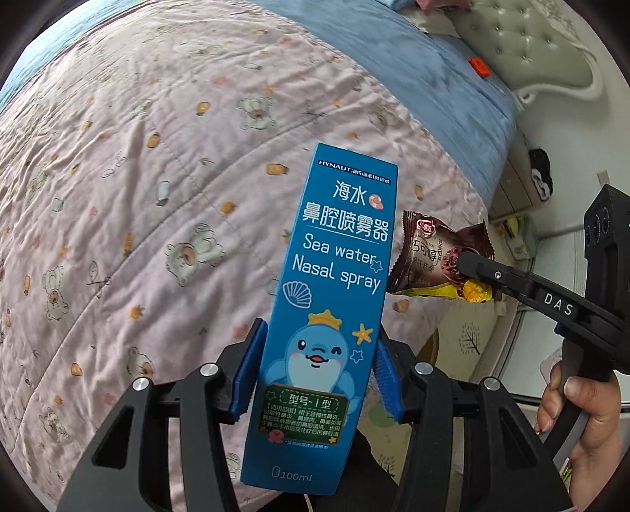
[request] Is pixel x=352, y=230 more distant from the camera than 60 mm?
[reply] yep
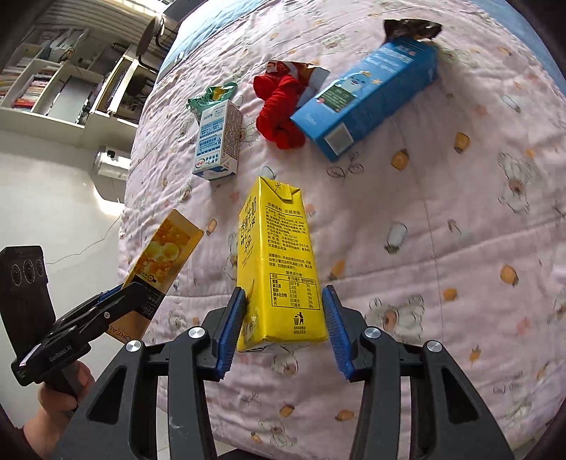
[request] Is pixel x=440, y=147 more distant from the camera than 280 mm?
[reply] nope
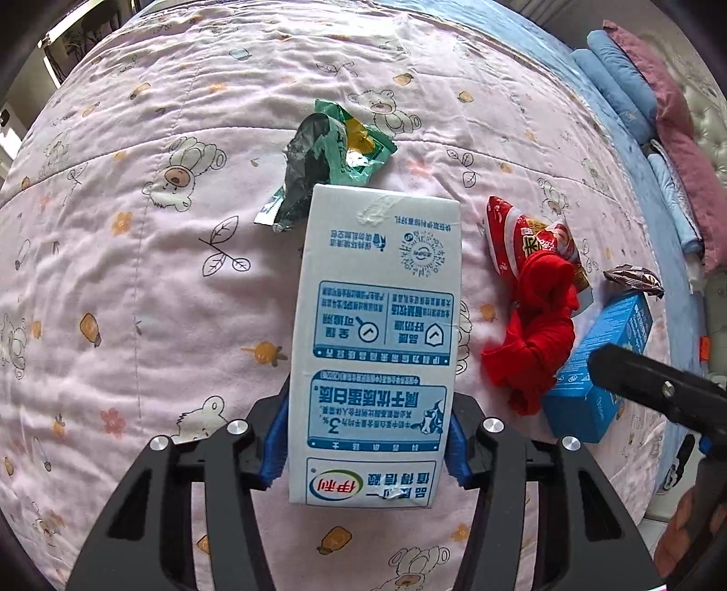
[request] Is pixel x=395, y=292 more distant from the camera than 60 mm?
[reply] yep
